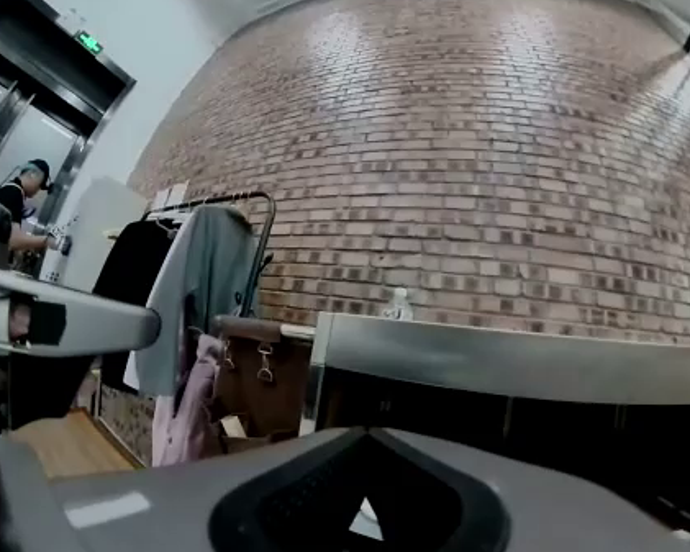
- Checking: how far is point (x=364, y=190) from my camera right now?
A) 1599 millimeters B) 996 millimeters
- B) 996 millimeters
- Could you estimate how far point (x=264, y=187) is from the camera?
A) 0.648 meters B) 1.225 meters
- B) 1.225 meters
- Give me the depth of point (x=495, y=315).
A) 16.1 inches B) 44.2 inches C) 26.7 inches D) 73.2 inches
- C) 26.7 inches
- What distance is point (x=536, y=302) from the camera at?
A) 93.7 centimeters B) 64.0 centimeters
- B) 64.0 centimeters
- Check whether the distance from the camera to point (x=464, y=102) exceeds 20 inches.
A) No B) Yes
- B) Yes
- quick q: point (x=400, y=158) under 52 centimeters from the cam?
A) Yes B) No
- B) No
